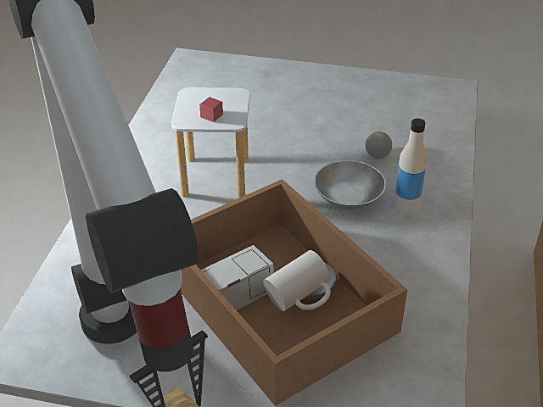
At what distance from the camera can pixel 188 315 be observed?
1.585 metres

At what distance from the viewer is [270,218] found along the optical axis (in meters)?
1.752

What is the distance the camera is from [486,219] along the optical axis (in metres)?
2.743

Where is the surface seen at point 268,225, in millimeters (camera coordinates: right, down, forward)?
(-7, 50, 1763)

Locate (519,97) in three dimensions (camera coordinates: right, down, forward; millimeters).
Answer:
(1038, -442, 3323)

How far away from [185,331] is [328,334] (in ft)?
1.525

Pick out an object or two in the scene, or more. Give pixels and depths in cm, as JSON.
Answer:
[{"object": "bottle", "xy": [411, 170], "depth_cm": 173.8}, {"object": "bowl", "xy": [349, 184], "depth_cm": 189.1}]

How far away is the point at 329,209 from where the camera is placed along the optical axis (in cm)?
183.0

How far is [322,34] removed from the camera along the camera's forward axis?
3.744m

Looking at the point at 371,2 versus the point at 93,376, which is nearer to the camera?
the point at 93,376

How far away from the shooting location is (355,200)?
72.68 inches

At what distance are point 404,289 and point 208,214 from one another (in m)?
0.431

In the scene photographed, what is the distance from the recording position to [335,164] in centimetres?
189.3

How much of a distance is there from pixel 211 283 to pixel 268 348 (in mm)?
188

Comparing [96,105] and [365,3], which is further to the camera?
[365,3]

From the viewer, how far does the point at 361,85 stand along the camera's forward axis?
2234 mm

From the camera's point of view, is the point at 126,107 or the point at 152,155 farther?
the point at 126,107

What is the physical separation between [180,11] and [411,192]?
2.462 metres
